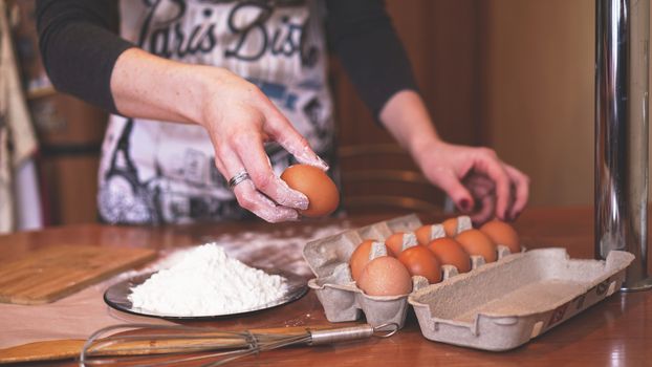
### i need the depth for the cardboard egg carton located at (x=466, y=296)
96.5 cm

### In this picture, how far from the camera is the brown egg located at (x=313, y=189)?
104.0 cm

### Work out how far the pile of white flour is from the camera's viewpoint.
100.0 cm

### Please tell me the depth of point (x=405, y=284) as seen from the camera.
93.6 cm

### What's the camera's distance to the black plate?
100.2 cm

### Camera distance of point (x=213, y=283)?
100.3 cm

